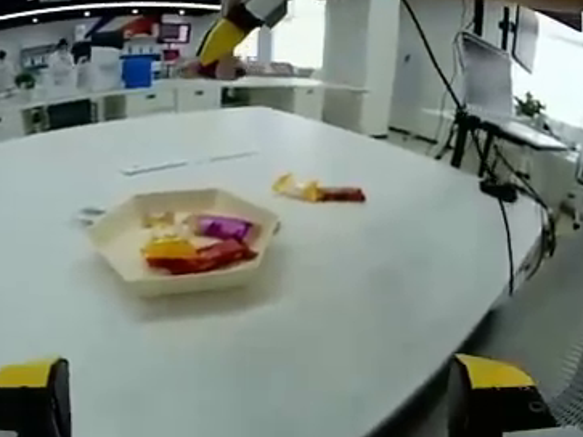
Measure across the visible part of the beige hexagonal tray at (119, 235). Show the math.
Real size ≈ 20.3 cm
Edge pixels: (98, 251), (276, 231)
Size in pixels = √((276 − 98)² + (251 − 231)²) = 179 px
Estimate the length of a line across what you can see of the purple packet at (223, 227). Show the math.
Real size ≈ 7.7 cm
Edge pixels: (189, 223), (253, 231)
Size in pixels = √((253 − 189)² + (231 − 223)²) = 64 px
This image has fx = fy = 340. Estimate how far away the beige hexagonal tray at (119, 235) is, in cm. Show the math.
Distance from the camera = focal length × real size / size in pixels = 340 × 20.3 / 179 = 38.6 cm
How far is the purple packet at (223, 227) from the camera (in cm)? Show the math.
Distance from the camera = focal length × real size / size in pixels = 340 × 7.7 / 64 = 40.9 cm
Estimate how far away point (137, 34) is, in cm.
551.8
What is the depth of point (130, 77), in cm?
232.2
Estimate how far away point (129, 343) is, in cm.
24.7
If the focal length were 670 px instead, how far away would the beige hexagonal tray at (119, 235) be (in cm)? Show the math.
Distance from the camera = focal length × real size / size in pixels = 670 × 20.3 / 179 = 76.0 cm
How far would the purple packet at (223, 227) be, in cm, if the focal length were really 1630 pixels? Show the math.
Distance from the camera = focal length × real size / size in pixels = 1630 × 7.7 / 64 = 196.1 cm
